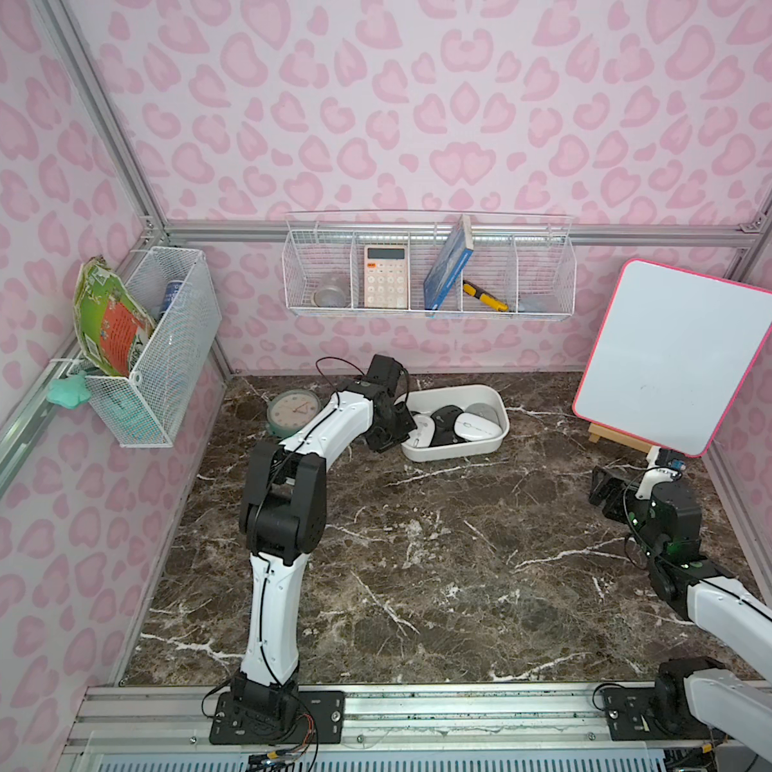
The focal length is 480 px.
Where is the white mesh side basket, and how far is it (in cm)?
(148, 407), 74.4 cm
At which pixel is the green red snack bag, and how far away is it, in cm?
(112, 327), 76.4 cm
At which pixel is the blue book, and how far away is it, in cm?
(450, 264), 90.7 cm
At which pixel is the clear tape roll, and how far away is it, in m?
(327, 296), 0.996 m
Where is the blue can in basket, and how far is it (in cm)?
(172, 286), 89.5 cm
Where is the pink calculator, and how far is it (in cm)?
(385, 265), 96.2 cm
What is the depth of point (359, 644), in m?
0.824
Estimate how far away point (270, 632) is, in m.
0.624
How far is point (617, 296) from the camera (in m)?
0.951
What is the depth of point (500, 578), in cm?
89.5
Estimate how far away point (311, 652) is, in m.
0.817
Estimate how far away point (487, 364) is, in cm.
126.1
